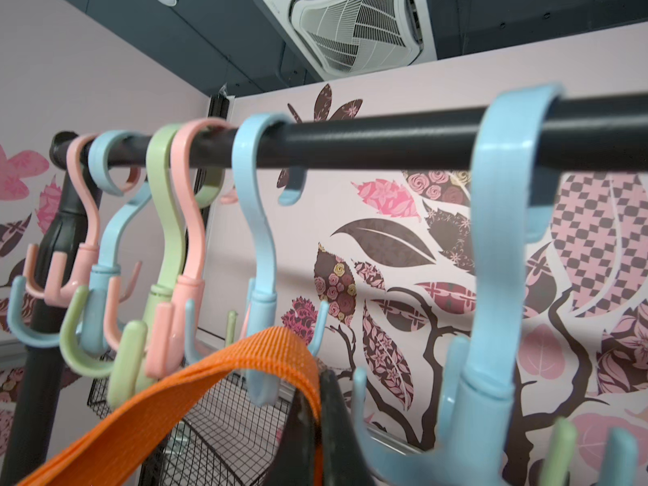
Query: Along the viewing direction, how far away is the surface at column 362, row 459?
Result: 6.2cm
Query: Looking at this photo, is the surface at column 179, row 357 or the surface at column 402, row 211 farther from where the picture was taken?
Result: the surface at column 402, row 211
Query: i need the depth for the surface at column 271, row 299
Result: 12.6cm
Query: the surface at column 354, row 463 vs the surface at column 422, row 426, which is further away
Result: the surface at column 422, row 426
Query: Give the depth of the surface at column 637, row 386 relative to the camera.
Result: 29.4cm
